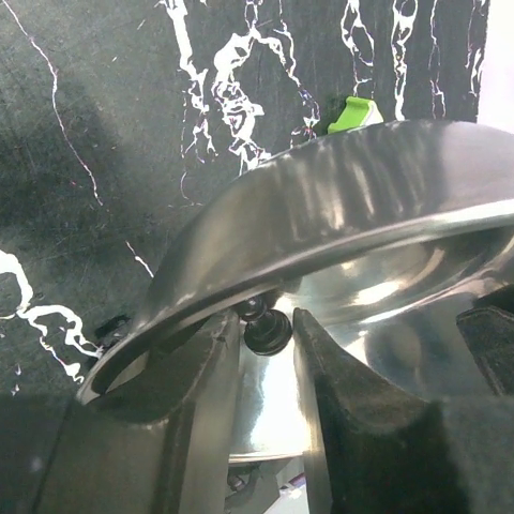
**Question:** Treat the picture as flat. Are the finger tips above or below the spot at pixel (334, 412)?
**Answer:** In the picture, the finger tips are above the spot at pixel (334, 412).

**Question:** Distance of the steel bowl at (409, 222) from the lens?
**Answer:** 62mm, roughly.

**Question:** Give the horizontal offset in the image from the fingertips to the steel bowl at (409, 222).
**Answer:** 21mm right, more or less.

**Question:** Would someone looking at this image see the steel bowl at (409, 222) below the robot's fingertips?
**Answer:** No.

